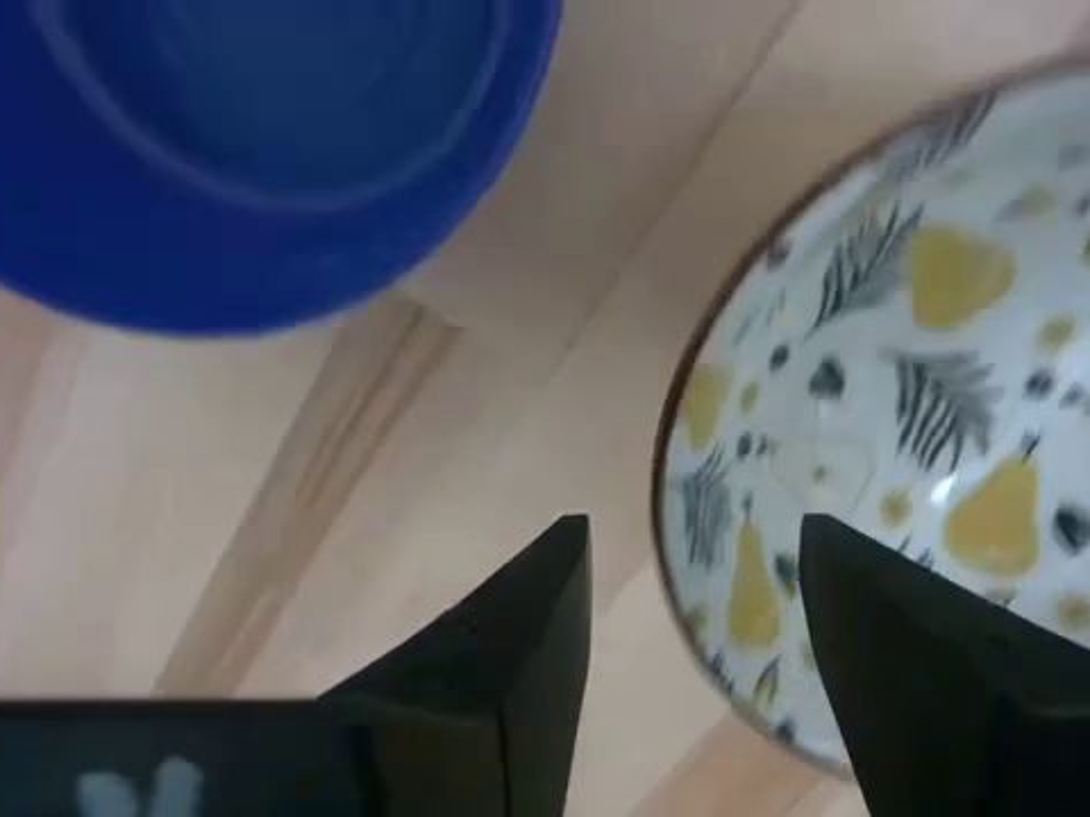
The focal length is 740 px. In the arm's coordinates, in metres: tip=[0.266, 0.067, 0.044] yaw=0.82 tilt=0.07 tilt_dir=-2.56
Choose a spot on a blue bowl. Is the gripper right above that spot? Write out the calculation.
Blue bowl: at (196, 162)
Where the gripper would land: (689, 414)
Error right in the picture ≈ -0.097 m
Error up in the picture ≈ 0.052 m
Picture right, in the arm's axes = (cos(yaw), sin(yaw)) = (cos(0.82), sin(0.82)) = (0.682, 0.731)
Picture up, in the arm's axes = (-sin(yaw), cos(yaw)) = (-0.731, 0.682)
Move = error right × picture right + error up × picture up = -0.097 × (0.682, 0.731) + 0.052 × (-0.731, 0.682) = (-0.104, -0.035) m
New position = tip + move = (0.266, 0.067) + (-0.104, -0.035) = (0.162, 0.032) m
Length of the move = √((-0.104)² + (-0.035)²) = 0.110 m
Lined up (within 0.02 m)? 0.110 ≥ 0.02, so no
